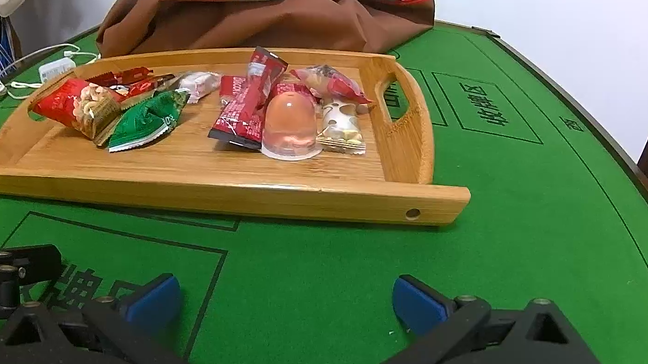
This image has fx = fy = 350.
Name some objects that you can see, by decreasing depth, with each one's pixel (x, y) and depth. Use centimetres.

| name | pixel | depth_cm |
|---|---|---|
| white power adapter | [49, 70] | 37.7 |
| red snack packet | [128, 77] | 31.9 |
| clear candy wrapper | [198, 84] | 29.2 |
| red snack packet | [325, 81] | 27.2 |
| red snack packet | [146, 85] | 25.8 |
| green snack packet | [152, 118] | 23.9 |
| red snack packet | [87, 107] | 23.7 |
| red snack packet | [240, 122] | 23.5 |
| clear candy wrapper | [340, 132] | 23.2 |

